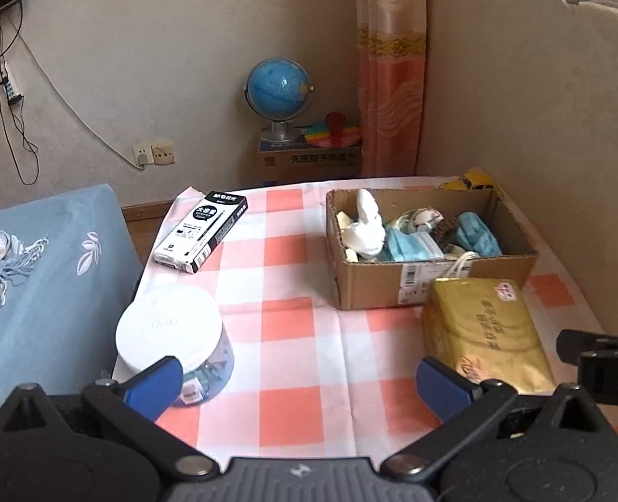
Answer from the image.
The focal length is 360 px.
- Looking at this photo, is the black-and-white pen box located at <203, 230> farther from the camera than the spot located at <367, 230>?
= Yes.
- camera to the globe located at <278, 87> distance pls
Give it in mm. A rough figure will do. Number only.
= 1035
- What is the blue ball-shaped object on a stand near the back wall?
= A globe
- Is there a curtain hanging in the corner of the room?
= Yes, there is
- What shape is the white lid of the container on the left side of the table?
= Round
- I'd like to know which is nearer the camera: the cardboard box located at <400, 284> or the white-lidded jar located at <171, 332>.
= white-lidded jar
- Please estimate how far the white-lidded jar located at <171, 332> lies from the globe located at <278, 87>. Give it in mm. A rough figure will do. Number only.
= 946
